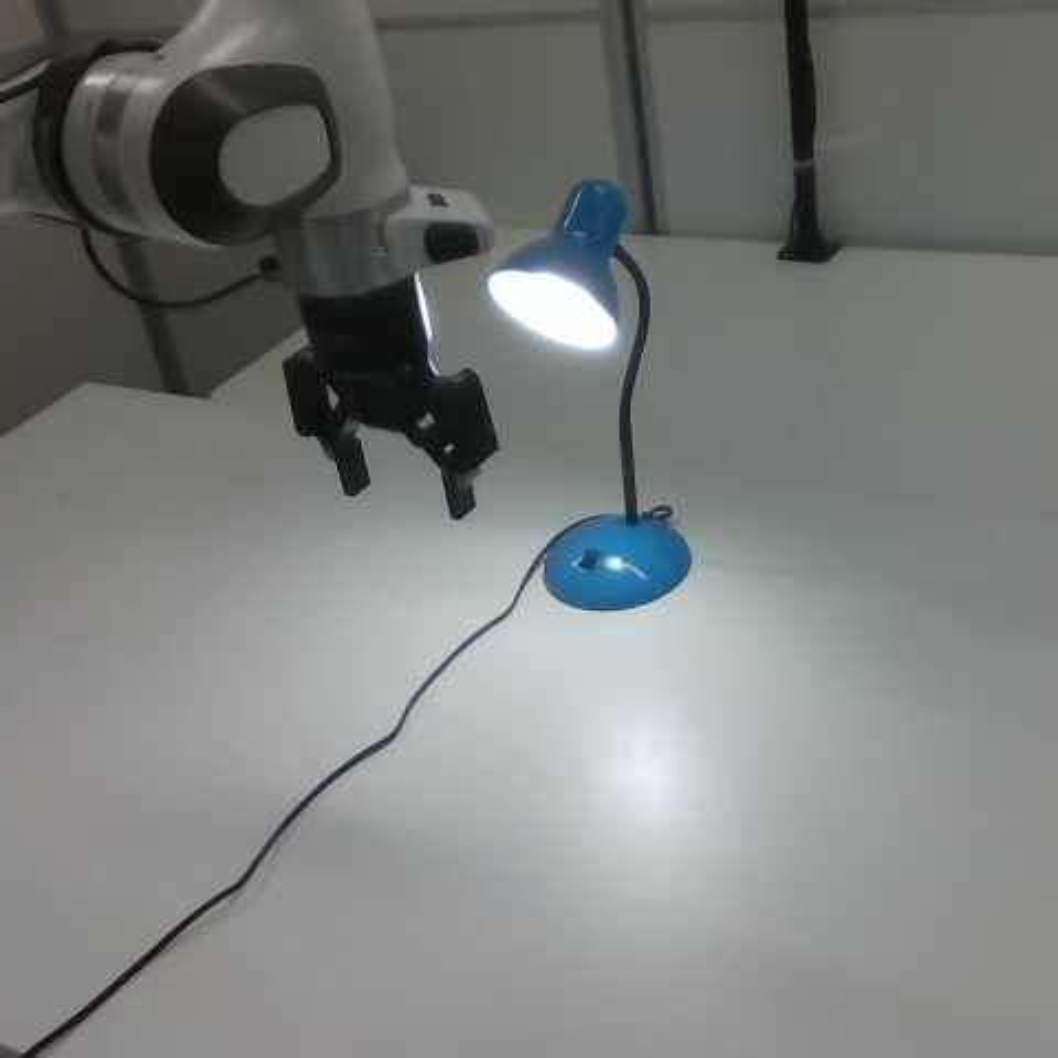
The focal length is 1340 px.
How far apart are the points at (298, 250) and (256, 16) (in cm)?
13.2
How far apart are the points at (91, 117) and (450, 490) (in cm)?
30.7
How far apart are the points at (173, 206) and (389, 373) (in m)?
0.196
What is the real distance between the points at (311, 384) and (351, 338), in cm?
9.1
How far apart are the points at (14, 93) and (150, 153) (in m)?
0.112
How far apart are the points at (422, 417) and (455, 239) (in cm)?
12.3
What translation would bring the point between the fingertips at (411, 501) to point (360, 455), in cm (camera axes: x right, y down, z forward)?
-3.7, -3.2, 1.3
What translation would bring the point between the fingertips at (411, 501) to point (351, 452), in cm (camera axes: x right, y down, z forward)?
-4.1, -3.3, 0.4
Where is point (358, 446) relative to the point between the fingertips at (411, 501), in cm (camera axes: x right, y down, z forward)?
-3.8, -3.8, 0.9
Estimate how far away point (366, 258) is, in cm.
77.4
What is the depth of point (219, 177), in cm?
66.6
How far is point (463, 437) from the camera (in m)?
0.831
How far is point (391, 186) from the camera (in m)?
0.772
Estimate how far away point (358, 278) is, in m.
0.778
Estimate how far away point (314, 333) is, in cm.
81.4
